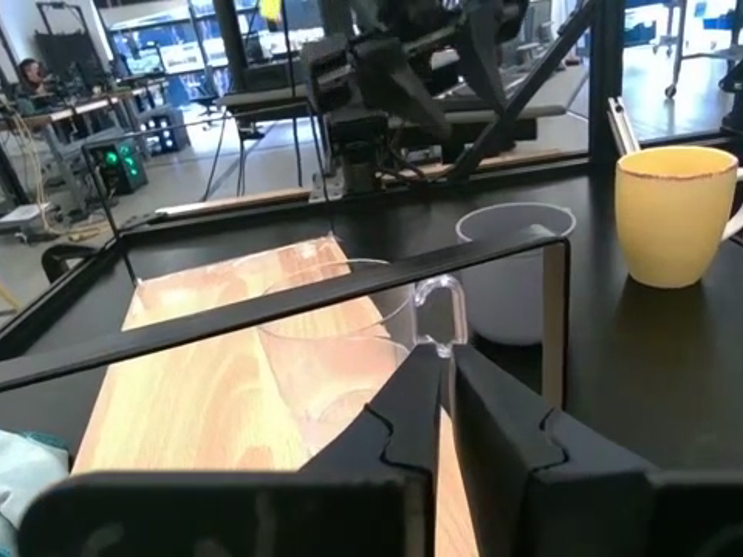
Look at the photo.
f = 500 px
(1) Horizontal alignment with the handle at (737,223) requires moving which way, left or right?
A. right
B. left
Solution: A.
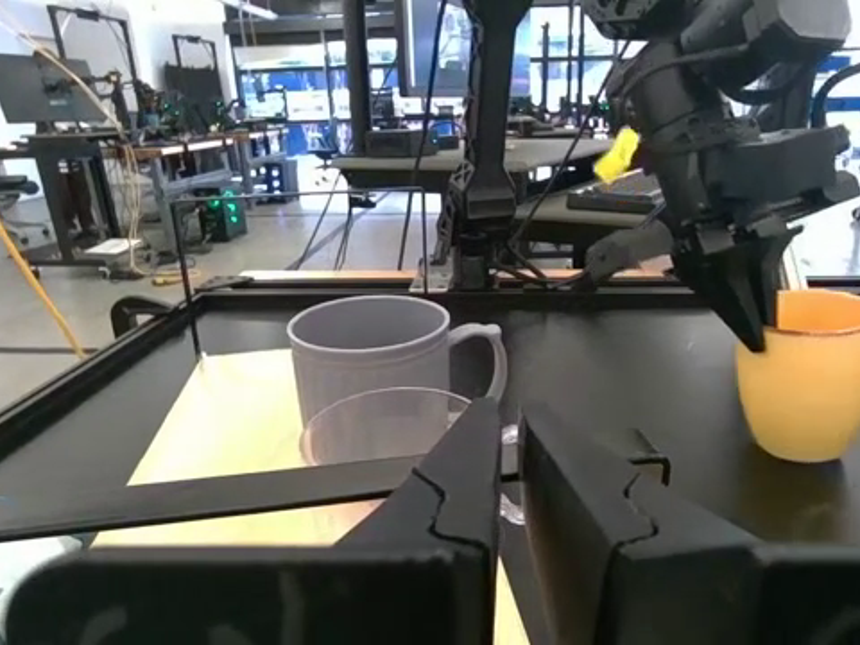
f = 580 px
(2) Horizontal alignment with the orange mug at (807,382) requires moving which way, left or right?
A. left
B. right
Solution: B.
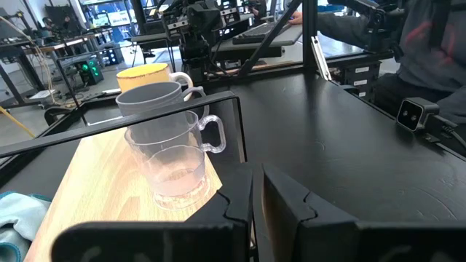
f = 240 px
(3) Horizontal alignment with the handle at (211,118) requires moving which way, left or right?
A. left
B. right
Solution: A.
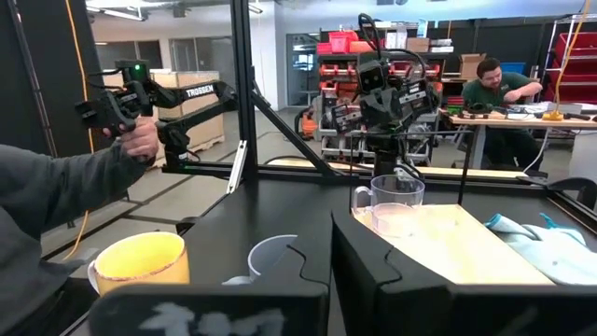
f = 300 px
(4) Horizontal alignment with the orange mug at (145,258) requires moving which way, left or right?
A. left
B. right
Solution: A.
